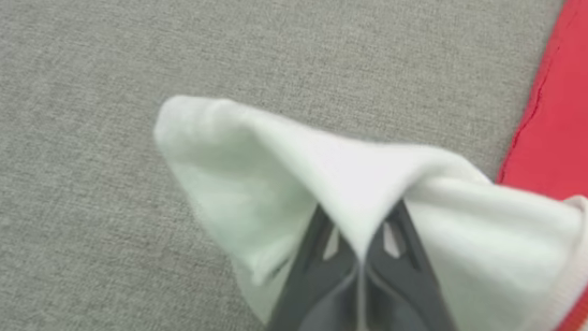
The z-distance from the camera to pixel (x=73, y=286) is 16 cm.
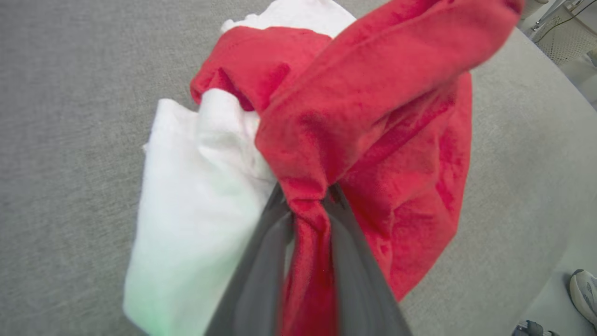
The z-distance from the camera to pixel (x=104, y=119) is 12 cm.
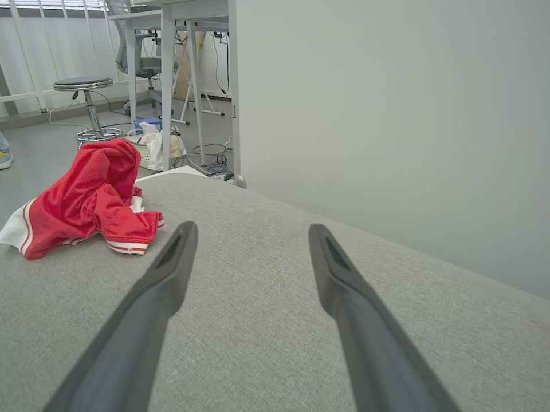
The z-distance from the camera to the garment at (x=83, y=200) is 36 cm.
